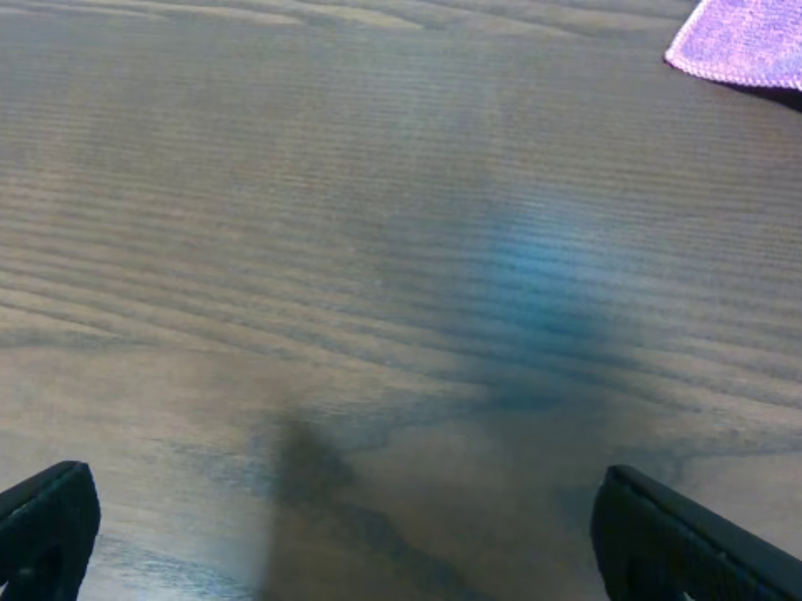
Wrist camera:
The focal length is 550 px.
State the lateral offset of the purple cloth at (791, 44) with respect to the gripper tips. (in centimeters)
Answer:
20.1cm to the right
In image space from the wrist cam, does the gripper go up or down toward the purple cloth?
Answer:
Up
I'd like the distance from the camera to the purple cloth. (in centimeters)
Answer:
24.0cm
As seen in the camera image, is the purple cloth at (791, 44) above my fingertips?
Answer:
Yes
